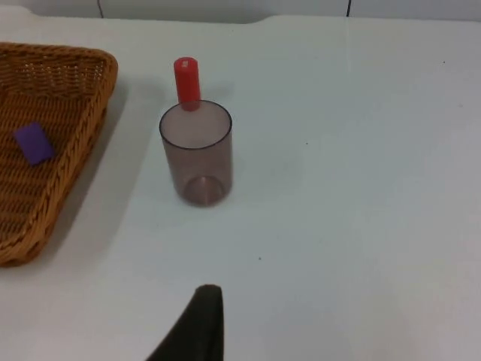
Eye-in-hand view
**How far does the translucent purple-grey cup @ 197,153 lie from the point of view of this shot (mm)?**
I'd estimate 419 mm.

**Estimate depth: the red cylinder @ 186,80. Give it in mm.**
Maybe 556 mm.

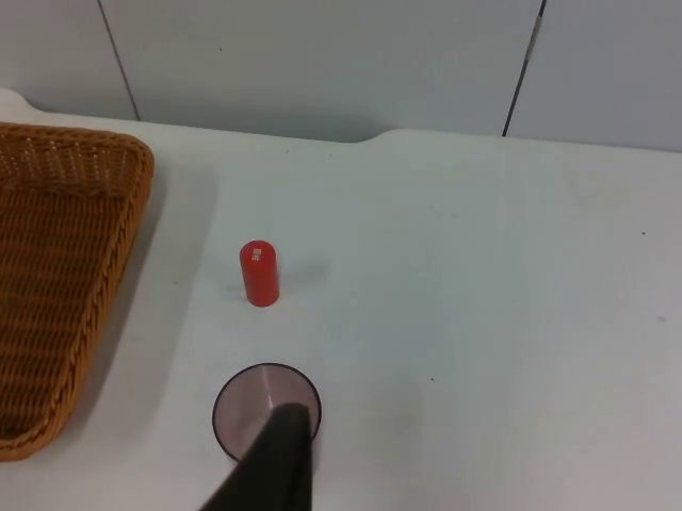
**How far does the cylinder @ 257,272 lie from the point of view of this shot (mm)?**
I'd estimate 523 mm.

